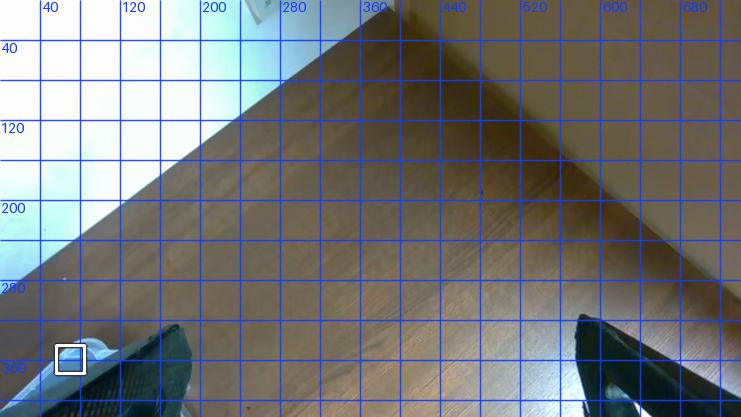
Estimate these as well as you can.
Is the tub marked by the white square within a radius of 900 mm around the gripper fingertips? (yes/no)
yes
